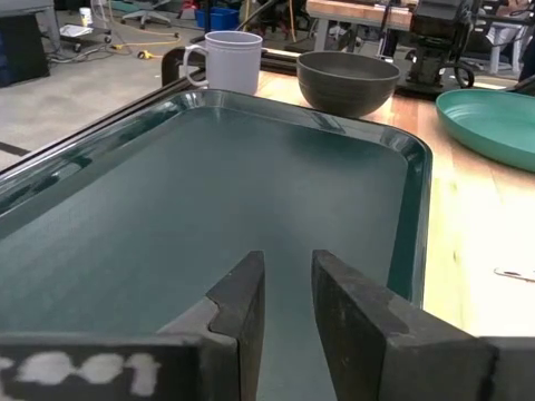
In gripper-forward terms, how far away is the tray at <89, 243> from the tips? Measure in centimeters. 15.9
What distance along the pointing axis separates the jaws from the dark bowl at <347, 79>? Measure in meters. 0.413
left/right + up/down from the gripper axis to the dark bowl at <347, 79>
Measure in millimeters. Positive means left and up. [-106, 48]
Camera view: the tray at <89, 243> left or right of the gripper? left
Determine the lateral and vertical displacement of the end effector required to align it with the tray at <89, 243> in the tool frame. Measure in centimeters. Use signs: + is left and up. [14.4, -7.0]
